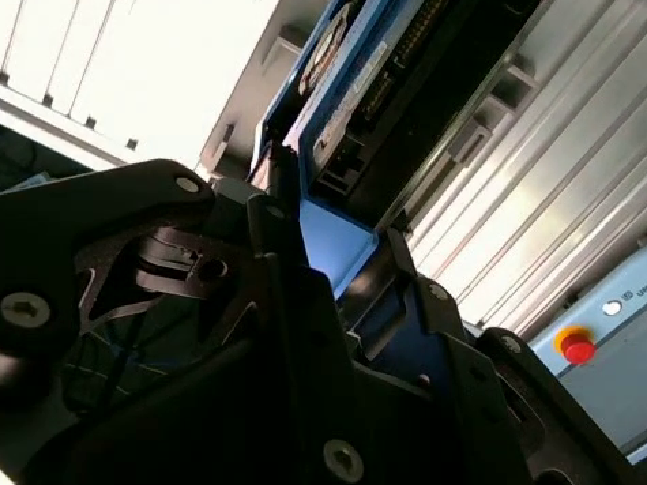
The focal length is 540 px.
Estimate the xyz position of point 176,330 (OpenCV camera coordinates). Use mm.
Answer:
(-433, 259, 1562)

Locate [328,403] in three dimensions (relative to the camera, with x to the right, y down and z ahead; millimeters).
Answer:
(1, 22, 74)

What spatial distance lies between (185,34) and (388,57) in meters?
0.347

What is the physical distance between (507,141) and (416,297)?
1.320ft

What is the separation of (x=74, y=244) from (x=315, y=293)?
0.040 m

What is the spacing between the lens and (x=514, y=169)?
49.8 centimetres

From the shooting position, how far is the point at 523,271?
553mm

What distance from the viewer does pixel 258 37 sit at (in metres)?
0.433

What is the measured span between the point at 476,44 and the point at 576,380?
0.542 metres

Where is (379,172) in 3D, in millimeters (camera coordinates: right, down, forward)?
(14, -18, 139)

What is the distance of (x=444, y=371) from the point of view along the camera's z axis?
0.315ft

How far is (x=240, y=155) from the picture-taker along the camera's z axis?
1.561 feet

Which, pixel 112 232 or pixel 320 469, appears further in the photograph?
pixel 112 232

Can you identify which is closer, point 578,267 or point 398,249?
point 398,249

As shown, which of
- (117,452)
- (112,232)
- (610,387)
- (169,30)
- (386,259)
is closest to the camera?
(117,452)

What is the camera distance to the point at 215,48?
43.5cm

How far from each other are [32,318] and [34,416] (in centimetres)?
1.2

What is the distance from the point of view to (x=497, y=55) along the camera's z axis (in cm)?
12.7

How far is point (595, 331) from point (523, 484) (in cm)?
52.6

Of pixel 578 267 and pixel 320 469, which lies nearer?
pixel 320 469

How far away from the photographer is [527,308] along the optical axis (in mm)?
576

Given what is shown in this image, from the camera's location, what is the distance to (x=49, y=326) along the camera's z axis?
0.065 m

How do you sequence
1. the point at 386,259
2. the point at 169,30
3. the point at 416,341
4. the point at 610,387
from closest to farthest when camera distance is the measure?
the point at 416,341
the point at 386,259
the point at 169,30
the point at 610,387
